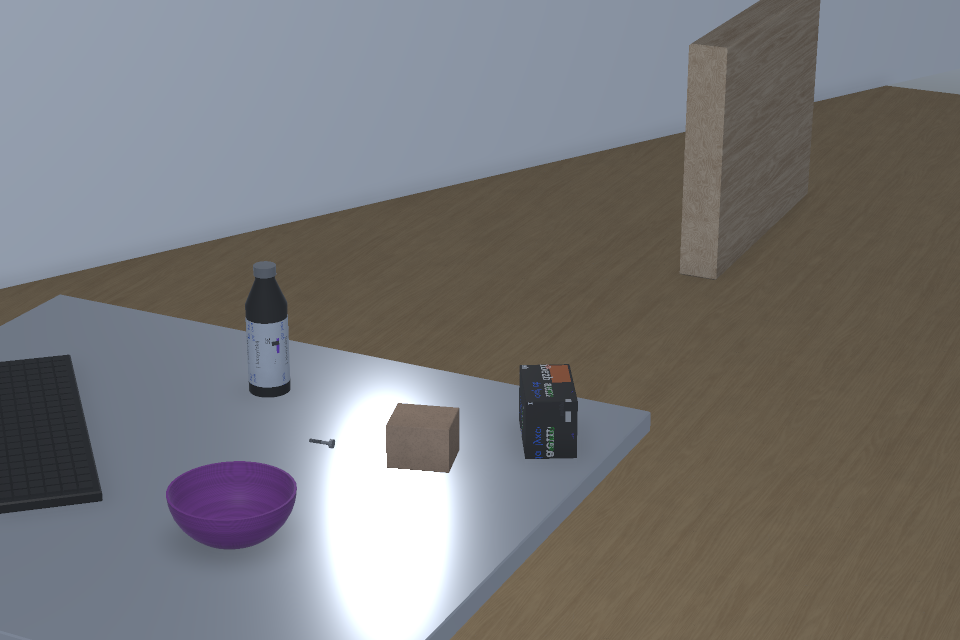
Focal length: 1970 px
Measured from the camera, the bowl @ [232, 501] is 2.3 m away.
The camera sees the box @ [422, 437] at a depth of 2.4 m.
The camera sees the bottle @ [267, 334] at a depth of 2.6 m.
